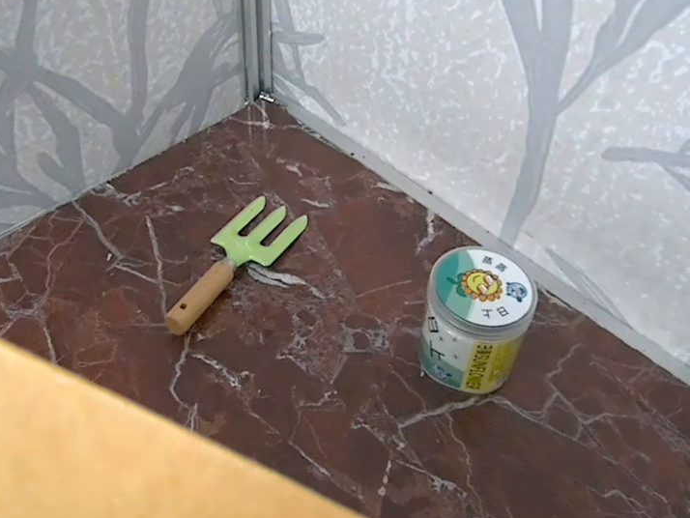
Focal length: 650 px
### I'd like to know the width of the jar. I need it in cm. Number only.
7.6

### how long is the jar actually, not in the image
I need it in cm. Number only.
11.0

### What distance is there between the green garden fork at pixel 244,248 and the jar at pixel 483,293 (cm)? Number only.
24.4

